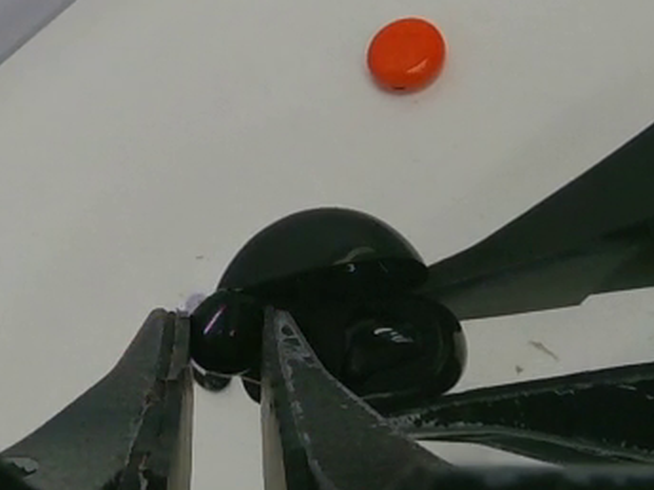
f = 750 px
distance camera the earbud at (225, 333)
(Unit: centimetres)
14.0

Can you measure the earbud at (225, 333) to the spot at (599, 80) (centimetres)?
37.2

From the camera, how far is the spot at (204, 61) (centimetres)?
54.9

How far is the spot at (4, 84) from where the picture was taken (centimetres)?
61.0

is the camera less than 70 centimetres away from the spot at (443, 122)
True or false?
true

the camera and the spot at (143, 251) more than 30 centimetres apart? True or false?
true

